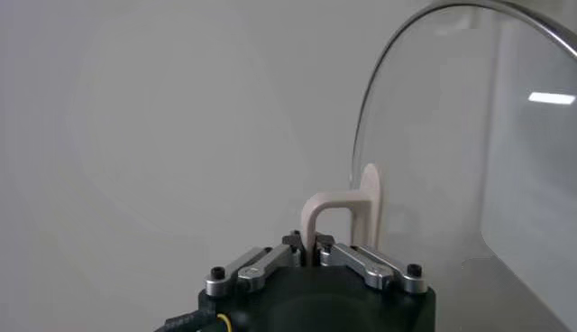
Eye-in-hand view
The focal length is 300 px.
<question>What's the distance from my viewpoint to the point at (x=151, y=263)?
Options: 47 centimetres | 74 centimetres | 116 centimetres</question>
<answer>74 centimetres</answer>
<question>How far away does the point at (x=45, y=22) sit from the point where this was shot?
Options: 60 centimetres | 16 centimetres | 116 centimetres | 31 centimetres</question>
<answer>60 centimetres</answer>
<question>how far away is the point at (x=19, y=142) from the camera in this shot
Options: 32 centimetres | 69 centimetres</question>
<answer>69 centimetres</answer>
